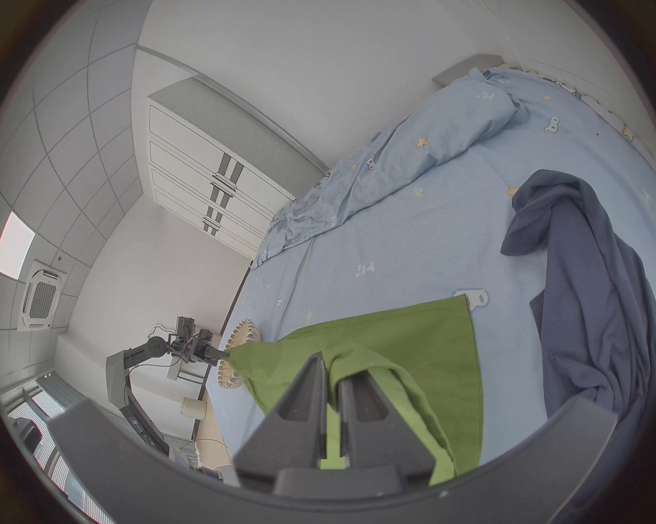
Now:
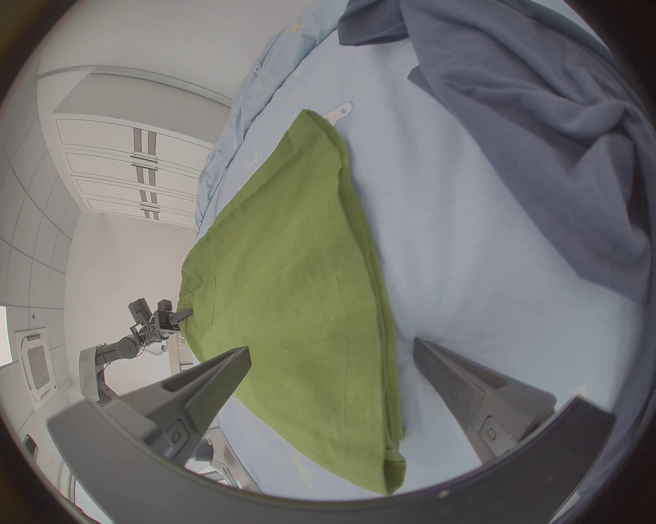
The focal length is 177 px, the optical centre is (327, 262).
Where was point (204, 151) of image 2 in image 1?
[284, 200]
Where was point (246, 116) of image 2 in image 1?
[353, 205]
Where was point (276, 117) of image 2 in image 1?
[397, 236]
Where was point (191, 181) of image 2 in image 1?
[260, 218]
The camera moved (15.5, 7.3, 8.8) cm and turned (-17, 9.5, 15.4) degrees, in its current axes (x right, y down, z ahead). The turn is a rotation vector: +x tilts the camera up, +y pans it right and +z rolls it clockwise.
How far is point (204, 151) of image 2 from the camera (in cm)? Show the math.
In image 1: (284, 200)
Lens distortion: too large to triangulate
Estimated depth ≈ 100.4 cm
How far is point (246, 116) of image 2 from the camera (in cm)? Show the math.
In image 1: (353, 205)
Lens distortion: too large to triangulate
Estimated depth ≈ 38.4 cm
